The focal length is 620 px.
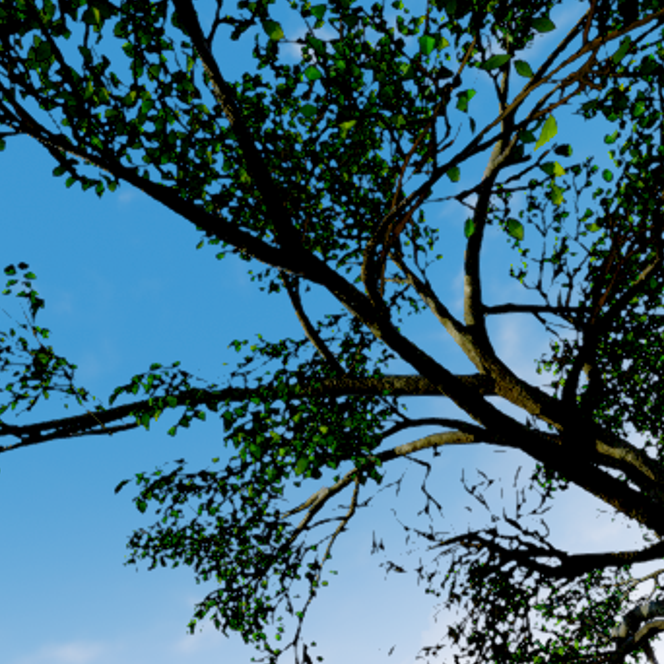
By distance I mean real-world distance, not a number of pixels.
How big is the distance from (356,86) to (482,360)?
12.3 feet

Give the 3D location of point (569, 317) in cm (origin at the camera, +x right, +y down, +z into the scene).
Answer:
(366, -16, 979)

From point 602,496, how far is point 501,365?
8.26 ft

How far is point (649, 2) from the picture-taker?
531 cm

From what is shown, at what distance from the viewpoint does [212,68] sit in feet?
11.5

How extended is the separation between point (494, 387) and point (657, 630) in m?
3.27

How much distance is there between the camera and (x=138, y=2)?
18.6ft

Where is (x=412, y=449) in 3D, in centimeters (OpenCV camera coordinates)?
(126, 192, 976)

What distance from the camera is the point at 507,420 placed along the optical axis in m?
5.84

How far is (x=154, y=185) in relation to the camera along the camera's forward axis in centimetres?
437

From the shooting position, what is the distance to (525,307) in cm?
944

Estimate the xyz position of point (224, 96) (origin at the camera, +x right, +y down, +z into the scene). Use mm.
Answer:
(-616, -1300, 3618)

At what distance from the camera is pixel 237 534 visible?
41.0 feet

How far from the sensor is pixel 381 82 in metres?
4.19

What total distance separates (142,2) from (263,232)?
4387 millimetres

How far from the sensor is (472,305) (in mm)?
8767
